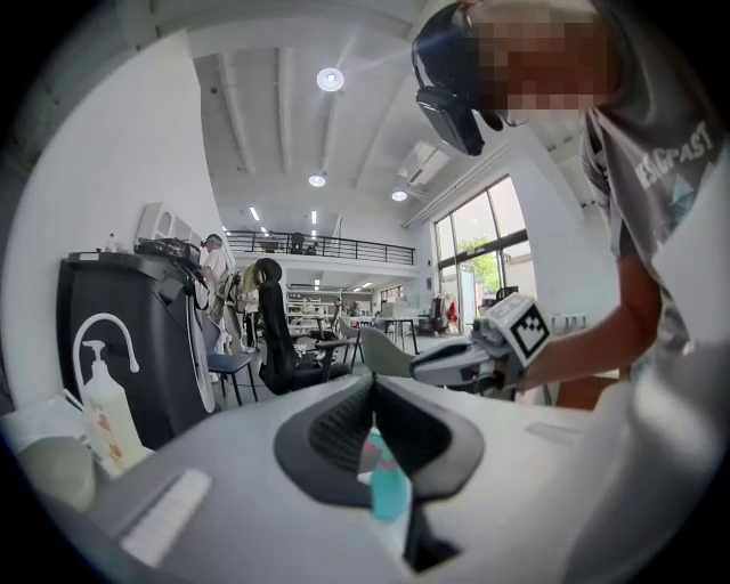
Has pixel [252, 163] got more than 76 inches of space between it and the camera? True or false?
True.
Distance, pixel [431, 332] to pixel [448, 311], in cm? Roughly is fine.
I get 128 centimeters.
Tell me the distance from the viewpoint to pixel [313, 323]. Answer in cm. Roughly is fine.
Maybe 633 centimeters.
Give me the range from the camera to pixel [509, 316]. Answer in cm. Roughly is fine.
Pixel [509, 316] sits about 19 centimeters away.
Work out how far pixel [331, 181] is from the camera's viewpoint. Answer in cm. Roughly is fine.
Looks like 617 centimeters.
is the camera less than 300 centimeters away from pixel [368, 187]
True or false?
False.
